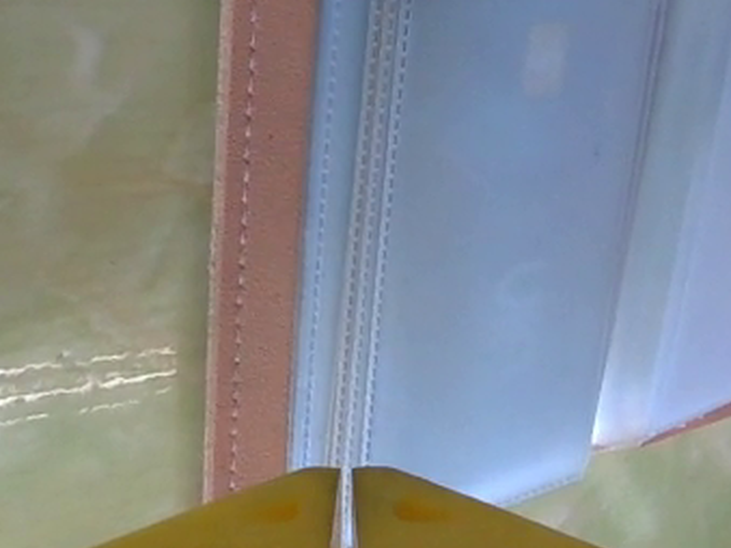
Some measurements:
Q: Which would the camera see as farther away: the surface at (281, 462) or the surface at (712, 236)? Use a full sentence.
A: When the surface at (281, 462) and the surface at (712, 236) are compared by camera distance, the farther is the surface at (712, 236).
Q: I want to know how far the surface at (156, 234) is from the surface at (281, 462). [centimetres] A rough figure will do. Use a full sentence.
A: Taking depth into account, the surface at (156, 234) and the surface at (281, 462) are 4 centimeters apart.
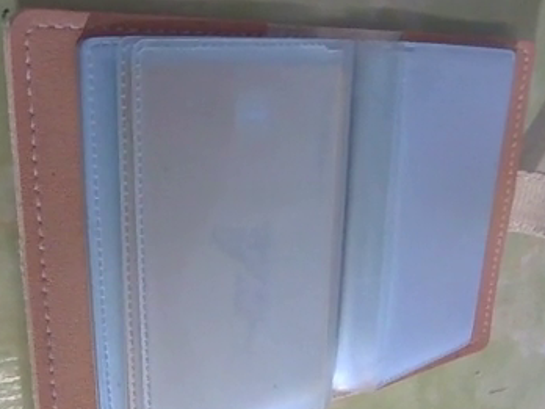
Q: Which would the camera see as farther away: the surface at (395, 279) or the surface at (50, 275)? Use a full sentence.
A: When the surface at (395, 279) and the surface at (50, 275) are compared by camera distance, the farther is the surface at (395, 279).
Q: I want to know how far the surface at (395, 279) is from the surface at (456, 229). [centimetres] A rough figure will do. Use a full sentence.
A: Taking depth into account, the surface at (395, 279) and the surface at (456, 229) are 3 centimeters apart.
